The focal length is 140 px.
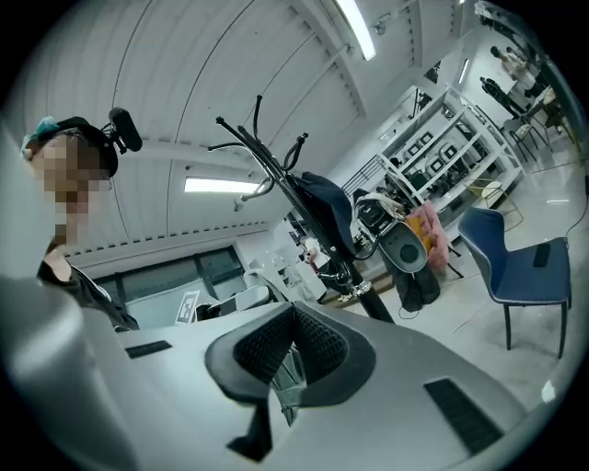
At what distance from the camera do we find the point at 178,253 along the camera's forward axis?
2.29 meters

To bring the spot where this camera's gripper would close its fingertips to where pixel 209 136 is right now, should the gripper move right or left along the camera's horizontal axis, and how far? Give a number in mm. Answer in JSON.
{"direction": "left", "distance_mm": 970}

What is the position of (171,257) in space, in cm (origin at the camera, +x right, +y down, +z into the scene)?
(-241.5, 45.6, 223.0)

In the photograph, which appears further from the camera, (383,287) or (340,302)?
(340,302)

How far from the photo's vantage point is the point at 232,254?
131.32 inches

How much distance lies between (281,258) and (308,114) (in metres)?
2.87

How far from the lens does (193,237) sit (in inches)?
98.59

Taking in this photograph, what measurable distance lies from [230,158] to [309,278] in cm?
287.4

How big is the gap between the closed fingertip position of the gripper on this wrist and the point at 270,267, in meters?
2.87

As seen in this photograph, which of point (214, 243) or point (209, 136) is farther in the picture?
point (214, 243)

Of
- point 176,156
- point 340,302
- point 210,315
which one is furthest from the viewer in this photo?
point 340,302

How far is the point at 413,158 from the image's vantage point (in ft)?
4.83

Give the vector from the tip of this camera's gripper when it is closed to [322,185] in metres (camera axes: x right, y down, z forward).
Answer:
(0.081, -0.176, 0.228)

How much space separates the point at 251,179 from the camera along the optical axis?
7.616 feet

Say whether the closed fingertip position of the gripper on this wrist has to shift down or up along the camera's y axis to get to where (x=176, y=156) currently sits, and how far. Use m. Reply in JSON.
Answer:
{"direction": "up", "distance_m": 0.862}

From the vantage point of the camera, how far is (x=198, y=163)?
1.47 metres

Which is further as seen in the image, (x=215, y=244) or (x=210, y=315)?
(x=215, y=244)

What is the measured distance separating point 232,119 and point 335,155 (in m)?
2.52

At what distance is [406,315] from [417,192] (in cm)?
159.3

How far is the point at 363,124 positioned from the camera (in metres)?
2.39

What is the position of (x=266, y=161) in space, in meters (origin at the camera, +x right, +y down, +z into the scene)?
(-0.084, -0.229, 0.403)

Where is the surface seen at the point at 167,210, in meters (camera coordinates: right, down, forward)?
(-1.933, -0.370, 1.685)

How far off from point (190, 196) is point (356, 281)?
2381 mm

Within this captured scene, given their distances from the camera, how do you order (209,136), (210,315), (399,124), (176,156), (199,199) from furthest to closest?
(399,124) > (199,199) > (209,136) > (176,156) > (210,315)

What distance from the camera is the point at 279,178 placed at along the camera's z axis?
38.8 cm

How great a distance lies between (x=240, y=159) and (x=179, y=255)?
7.348 ft

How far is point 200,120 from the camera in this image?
1.05 metres
